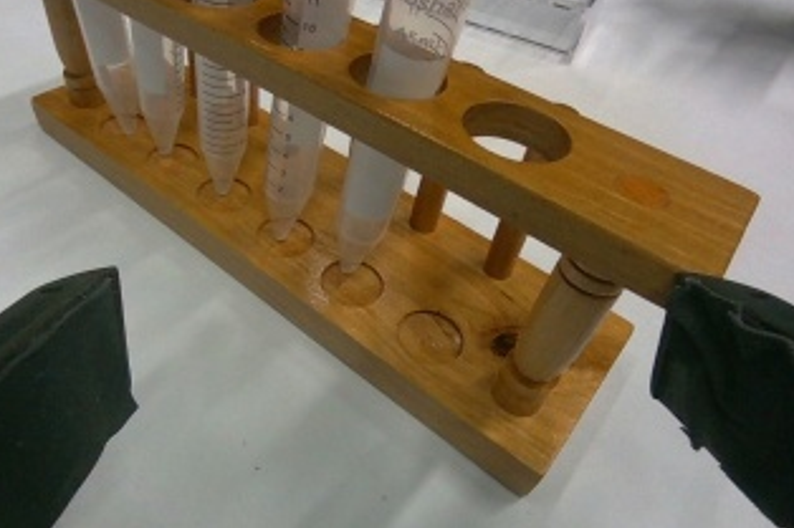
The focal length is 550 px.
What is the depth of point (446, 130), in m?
0.11
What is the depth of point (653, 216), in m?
0.10
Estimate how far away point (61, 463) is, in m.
0.07
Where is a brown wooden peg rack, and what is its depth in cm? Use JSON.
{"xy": [443, 322], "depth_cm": 16.7}
